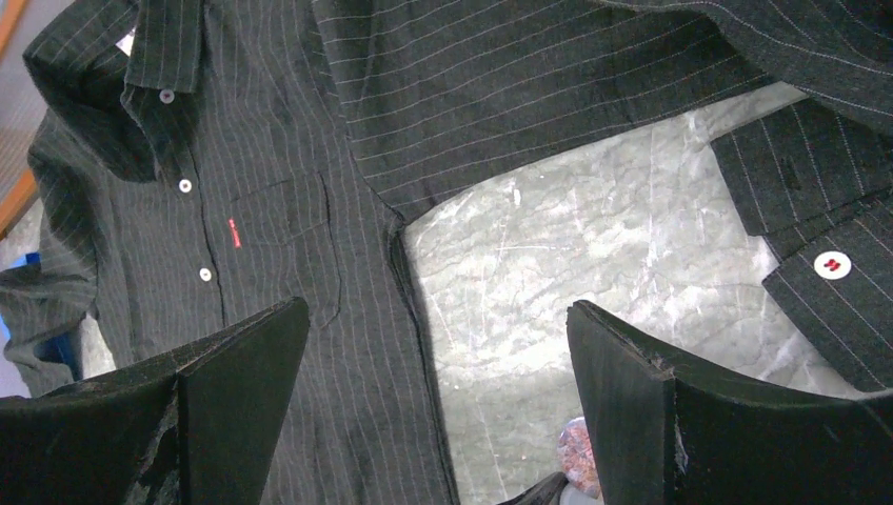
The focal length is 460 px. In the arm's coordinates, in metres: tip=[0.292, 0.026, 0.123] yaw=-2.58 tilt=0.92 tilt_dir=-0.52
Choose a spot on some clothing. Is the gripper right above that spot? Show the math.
Clothing: pixel (326, 110)
Spot straight below the gripper: (558, 267)
Offset right in the picture ~ -0.162 m
Offset up in the picture ~ 0.098 m
Picture right, in the arm's axes = (cos(yaw), sin(yaw)) = (cos(-2.58), sin(-2.58)) = (-0.846, -0.533)
Picture up, in the arm's axes = (-sin(yaw), cos(yaw)) = (0.533, -0.846)
Move = offset right * picture right + offset up * picture up = -0.162 * (-0.846, -0.533) + 0.098 * (0.533, -0.846) = (0.189, 0.003) m
Target = tip + move = (0.292, 0.026) + (0.189, 0.003) = (0.481, 0.029) m
Distance to move = sqrt(0.189**2 + 0.003**2) = 0.189 m
Lined up (within 0.02 m)? 0.189 >= 0.02, so no
